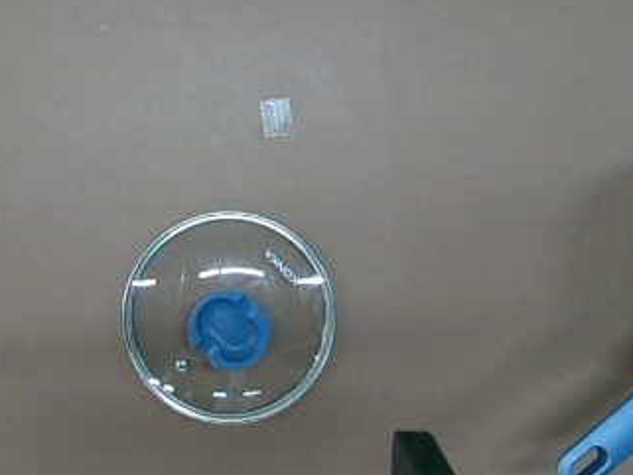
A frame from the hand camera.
Range to the blue knob seen at column 231, row 330, in centimeters?
58.0 centimetres
How far left or right should I steer the arm to line up with the blue knob seen at column 231, row 330, in centimeters?
2.0 centimetres to the right
